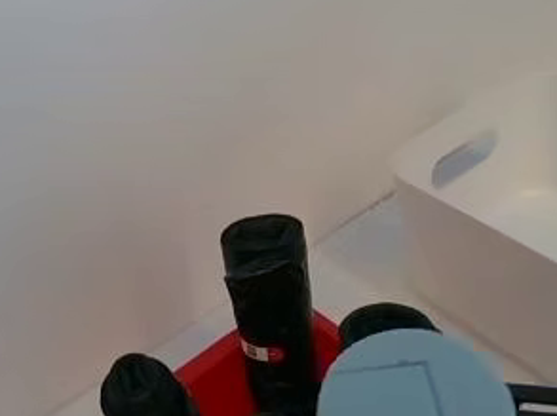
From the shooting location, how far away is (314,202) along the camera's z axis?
2.063ft

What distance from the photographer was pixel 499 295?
0.50m

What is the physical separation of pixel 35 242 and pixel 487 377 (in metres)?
0.35

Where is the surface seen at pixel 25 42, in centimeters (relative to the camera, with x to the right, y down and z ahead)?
(-13.8, -9.0, 41.7)

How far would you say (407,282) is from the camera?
1.970ft

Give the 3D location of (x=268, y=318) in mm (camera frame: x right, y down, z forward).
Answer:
(-5, 62, 419)

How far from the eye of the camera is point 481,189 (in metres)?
0.63

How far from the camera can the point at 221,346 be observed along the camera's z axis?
0.48m

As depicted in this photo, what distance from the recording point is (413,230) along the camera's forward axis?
1.777ft

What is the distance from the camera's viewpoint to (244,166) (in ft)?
1.84

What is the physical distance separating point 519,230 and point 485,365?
18.40 inches

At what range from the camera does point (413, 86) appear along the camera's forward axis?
648 mm

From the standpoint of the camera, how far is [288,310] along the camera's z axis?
0.42 meters

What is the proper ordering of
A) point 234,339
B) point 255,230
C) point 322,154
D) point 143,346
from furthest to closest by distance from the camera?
point 322,154, point 143,346, point 234,339, point 255,230

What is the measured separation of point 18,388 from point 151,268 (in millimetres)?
123

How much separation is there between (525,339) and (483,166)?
0.576ft

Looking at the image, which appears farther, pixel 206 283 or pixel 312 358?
pixel 206 283

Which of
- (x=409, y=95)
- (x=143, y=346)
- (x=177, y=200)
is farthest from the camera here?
(x=409, y=95)

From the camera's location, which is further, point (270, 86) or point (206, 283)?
point (206, 283)

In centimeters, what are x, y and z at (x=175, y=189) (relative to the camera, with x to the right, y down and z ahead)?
(-7.2, -1.3, 52.8)

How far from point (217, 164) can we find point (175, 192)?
0.124 feet

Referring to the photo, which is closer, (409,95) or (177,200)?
(177,200)

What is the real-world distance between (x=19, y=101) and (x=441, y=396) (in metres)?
0.32
